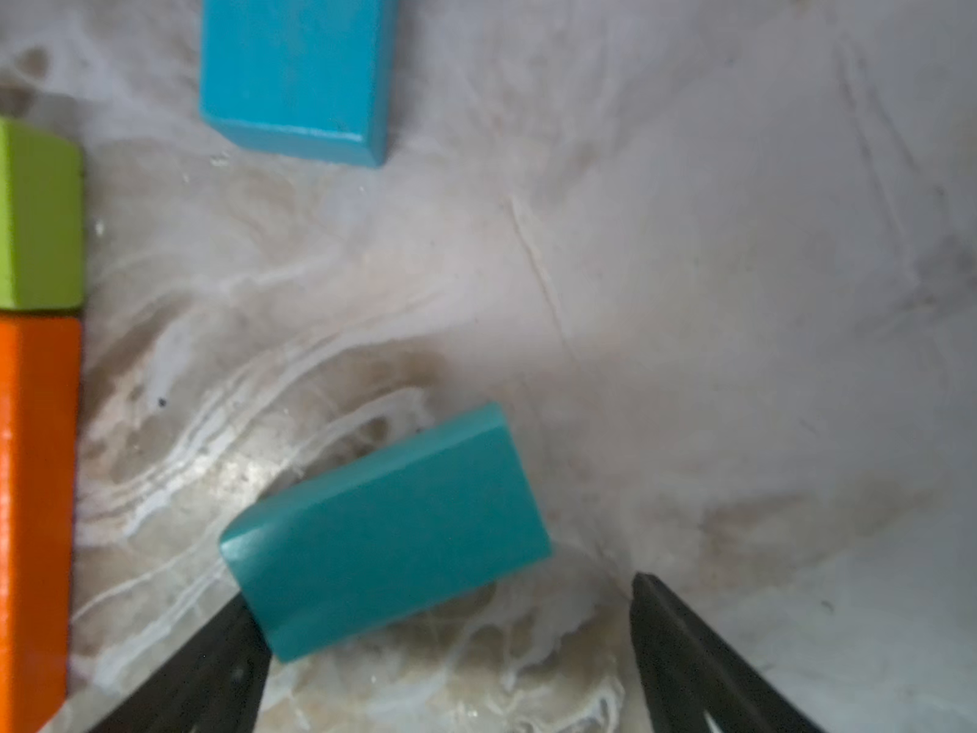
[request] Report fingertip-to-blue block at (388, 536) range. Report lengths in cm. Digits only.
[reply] 2.8
